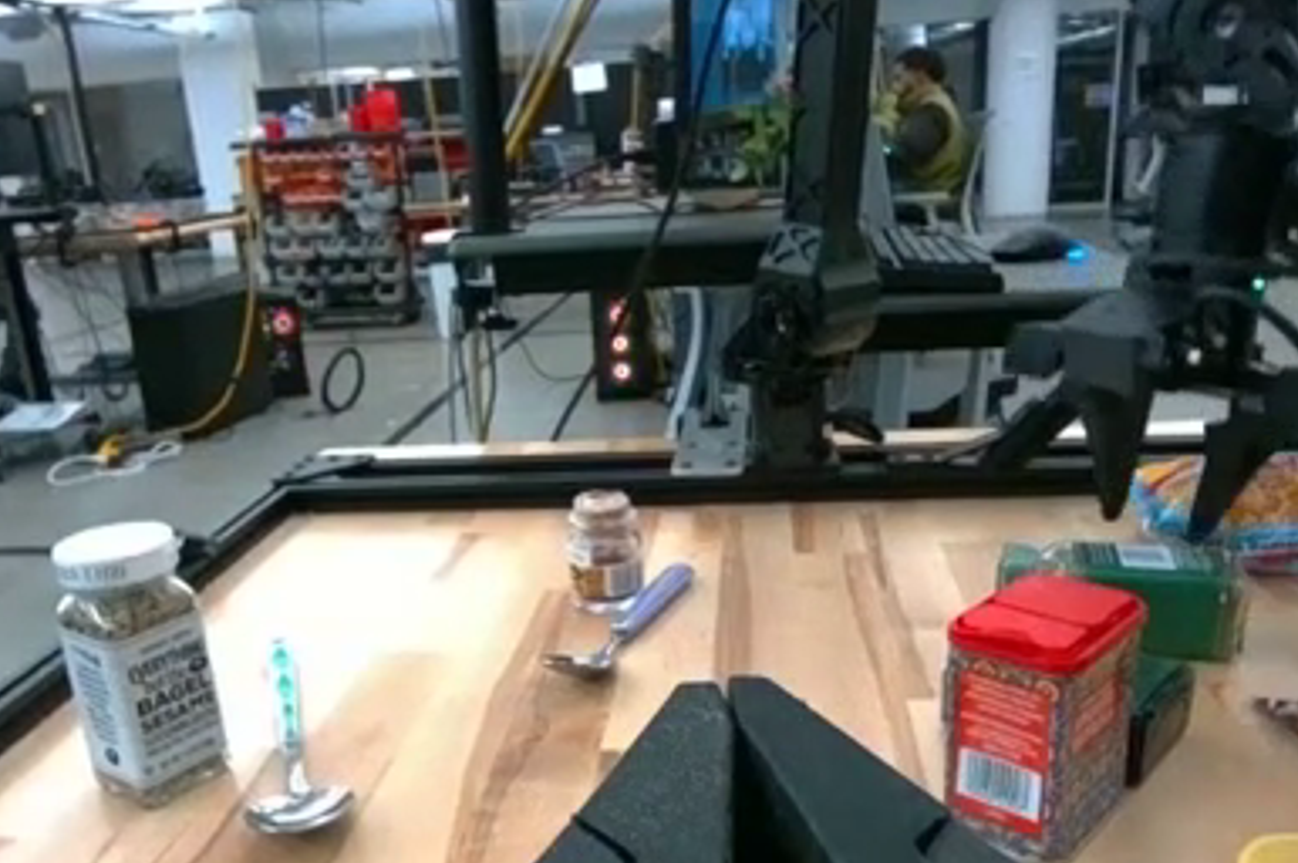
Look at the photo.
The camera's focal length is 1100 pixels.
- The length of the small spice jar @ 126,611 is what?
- 11.5 cm
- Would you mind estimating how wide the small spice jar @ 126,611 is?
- 5.1 cm
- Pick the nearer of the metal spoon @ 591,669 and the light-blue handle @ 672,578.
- the metal spoon
